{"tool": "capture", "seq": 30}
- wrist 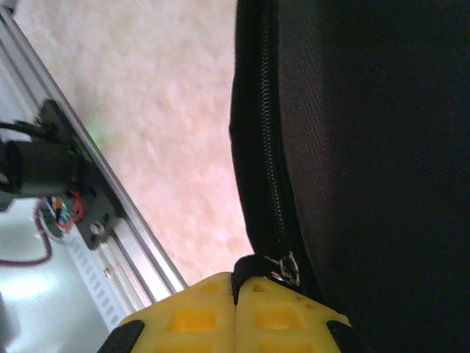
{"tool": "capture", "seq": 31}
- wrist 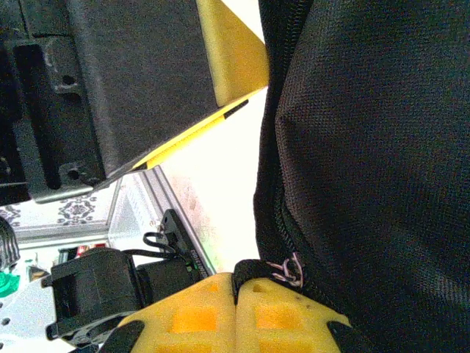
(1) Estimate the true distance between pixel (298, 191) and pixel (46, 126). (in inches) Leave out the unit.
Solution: 3.8
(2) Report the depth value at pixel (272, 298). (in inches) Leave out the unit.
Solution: 2.9
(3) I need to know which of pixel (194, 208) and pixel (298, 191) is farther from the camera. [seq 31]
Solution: pixel (194, 208)
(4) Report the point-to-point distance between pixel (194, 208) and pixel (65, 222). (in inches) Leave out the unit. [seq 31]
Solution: 16.5
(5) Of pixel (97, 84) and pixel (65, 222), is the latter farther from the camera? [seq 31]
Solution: yes
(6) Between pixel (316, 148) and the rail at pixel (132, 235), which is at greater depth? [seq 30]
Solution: rail at pixel (132, 235)
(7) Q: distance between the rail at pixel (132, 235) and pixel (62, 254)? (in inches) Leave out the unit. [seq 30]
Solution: 5.7
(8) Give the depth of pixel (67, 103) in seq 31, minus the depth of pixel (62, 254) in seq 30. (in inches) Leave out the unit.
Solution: -11.4
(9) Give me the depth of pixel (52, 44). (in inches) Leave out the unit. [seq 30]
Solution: 14.6
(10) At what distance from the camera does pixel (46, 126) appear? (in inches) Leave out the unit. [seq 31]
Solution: 3.3
